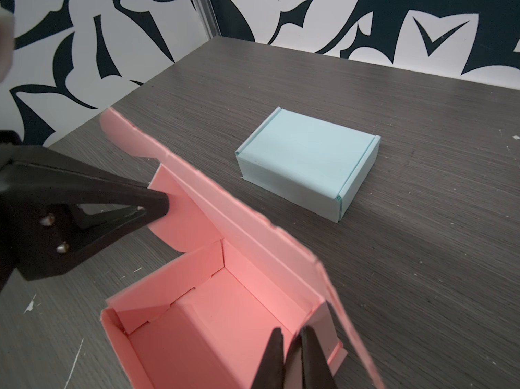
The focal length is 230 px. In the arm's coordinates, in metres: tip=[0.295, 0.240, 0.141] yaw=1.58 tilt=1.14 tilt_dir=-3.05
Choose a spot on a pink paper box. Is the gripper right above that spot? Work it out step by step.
Pink paper box: pixel (190, 322)
Going straight down, the gripper lands at: (290, 338)
Offset right in the picture ≈ -0.122 m
Offset up in the picture ≈ 0.039 m
Picture right, in the arm's axes = (cos(yaw), sin(yaw)) = (cos(1.58), sin(1.58)) = (-0.009, 1.000)
Picture up, in the arm's axes = (-sin(yaw), cos(yaw)) = (-1.000, -0.009)
Move = offset right * picture right + offset up * picture up = -0.122 * (-0.009, 1.000) + 0.039 * (-1.000, -0.009) = (-0.038, -0.122) m
New position = tip + move = (0.295, 0.240) + (-0.038, -0.122) = (0.257, 0.118) m
Distance to move = sqrt((-0.038)^2 + (-0.122)^2) = 0.128 m
Lined up (within 0.02 m)? 0.128 >= 0.02, so no
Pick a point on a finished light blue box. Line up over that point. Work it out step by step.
Finished light blue box: pixel (309, 158)
Going straight down, the gripper lands at: (290, 338)
Offset right in the picture ≈ 0.008 m
Offset up in the picture ≈ 0.193 m
Picture right, in the arm's axes = (cos(yaw), sin(yaw)) = (cos(1.58), sin(1.58)) = (-0.009, 1.000)
Picture up, in the arm's axes = (-sin(yaw), cos(yaw)) = (-1.000, -0.009)
Move = offset right * picture right + offset up * picture up = 0.008 * (-0.009, 1.000) + 0.193 * (-1.000, -0.009) = (-0.193, 0.006) m
New position = tip + move = (0.295, 0.240) + (-0.193, 0.006) = (0.102, 0.246) m
Distance to move = sqrt((-0.193)^2 + 0.006^2) = 0.193 m
Lined up before the move (within 0.02 m)? 0.193 >= 0.02, so no
